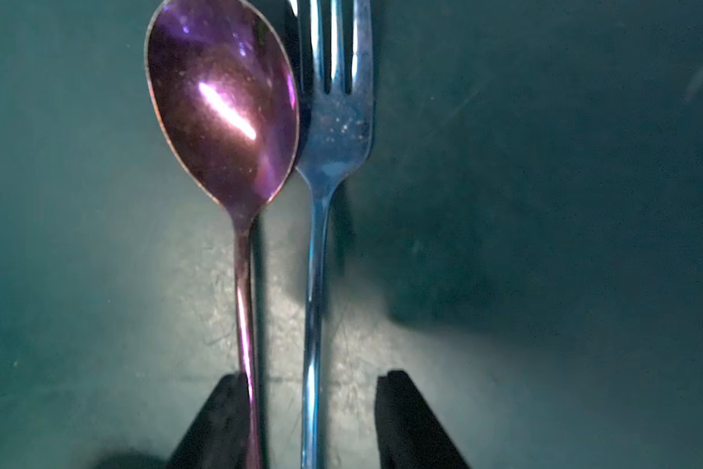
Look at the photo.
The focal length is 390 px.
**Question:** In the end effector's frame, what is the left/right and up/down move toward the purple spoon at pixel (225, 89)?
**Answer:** left 1.9cm / up 6.6cm

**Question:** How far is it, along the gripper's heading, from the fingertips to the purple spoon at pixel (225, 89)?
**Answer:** 3.1cm

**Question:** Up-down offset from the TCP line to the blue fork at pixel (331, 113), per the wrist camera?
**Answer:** up 5.9cm

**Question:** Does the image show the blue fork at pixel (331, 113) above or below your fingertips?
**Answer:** above

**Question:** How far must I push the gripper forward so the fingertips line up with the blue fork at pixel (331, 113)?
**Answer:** 3.5cm

